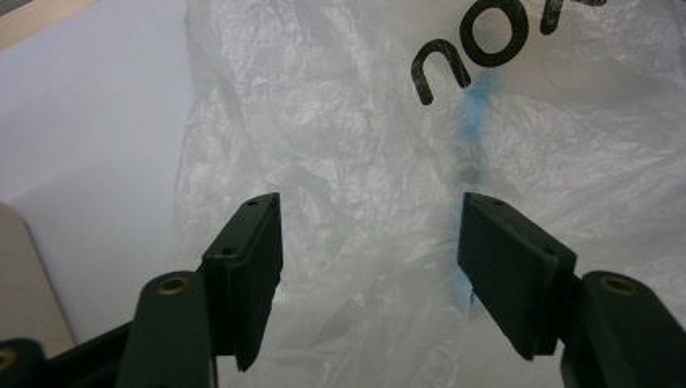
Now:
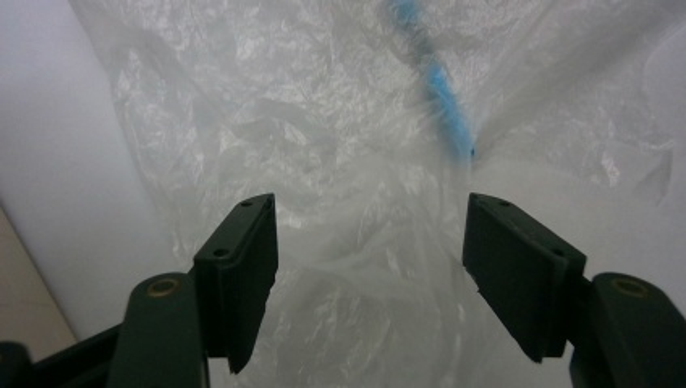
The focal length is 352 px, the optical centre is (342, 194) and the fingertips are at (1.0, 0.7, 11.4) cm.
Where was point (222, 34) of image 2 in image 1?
[288, 96]
